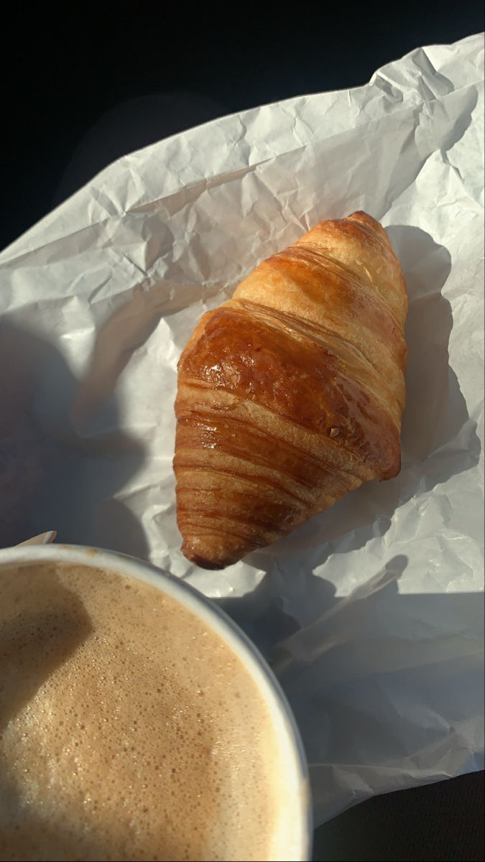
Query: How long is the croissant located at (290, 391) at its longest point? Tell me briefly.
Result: 5.5in.
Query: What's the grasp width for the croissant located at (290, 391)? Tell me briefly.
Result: Looks like 3.3in.
